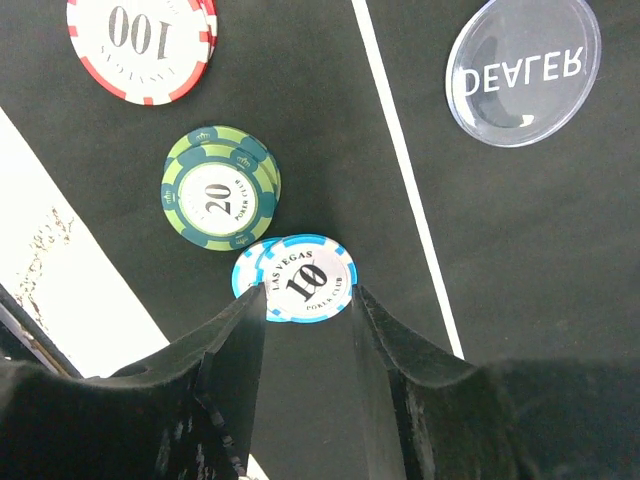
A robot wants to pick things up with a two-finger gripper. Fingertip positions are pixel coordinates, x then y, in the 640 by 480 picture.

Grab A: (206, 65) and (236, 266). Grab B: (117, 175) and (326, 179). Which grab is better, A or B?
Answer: B

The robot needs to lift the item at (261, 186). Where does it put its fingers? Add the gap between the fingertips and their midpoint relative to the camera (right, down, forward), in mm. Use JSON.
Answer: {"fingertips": [[135, 241], [323, 126]], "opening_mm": 85, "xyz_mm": [-36, -20, 144]}

